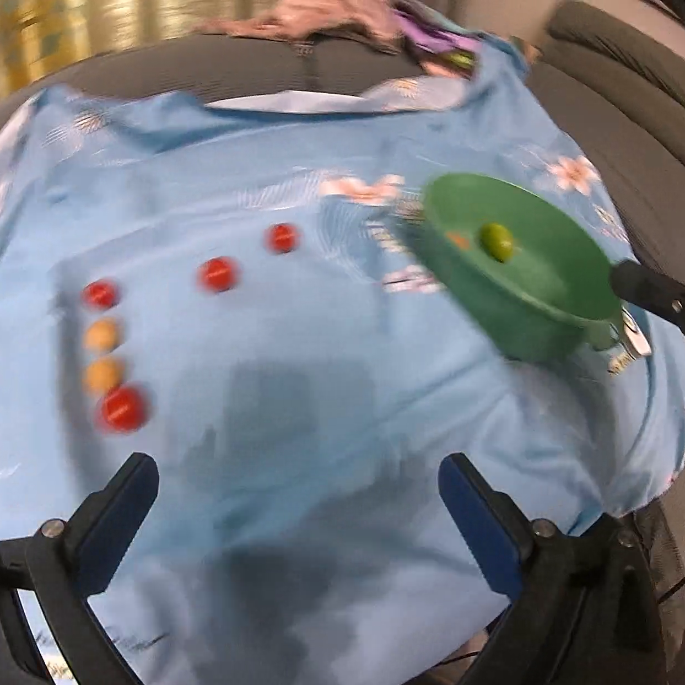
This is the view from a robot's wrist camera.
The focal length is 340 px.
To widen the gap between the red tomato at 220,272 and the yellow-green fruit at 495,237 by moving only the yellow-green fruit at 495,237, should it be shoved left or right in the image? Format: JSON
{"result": "right"}
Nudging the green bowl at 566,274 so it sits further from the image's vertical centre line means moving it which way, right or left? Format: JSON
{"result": "right"}
